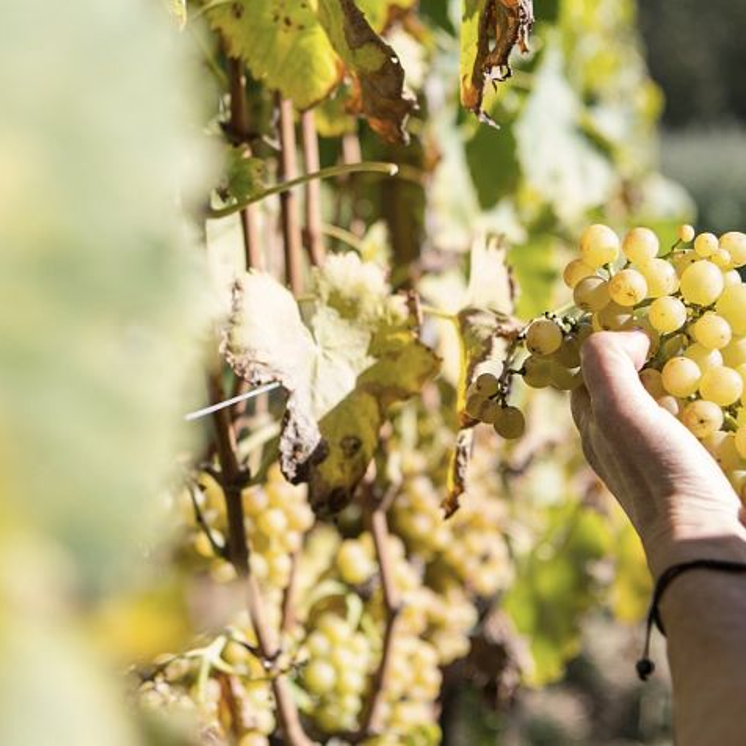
Q1. Looking at this photo, what's the depth of the point at 663,282? Report lengths in mm.
A1. 981 mm

Q2. depth from camera for the hanging grape bunch at 684,365
Report lengths in mm.
A2. 960 mm

Q3. How far is the black cord bracelet at 702,566 from where the picture was taken? Report lengths in mm.
A3. 866 mm

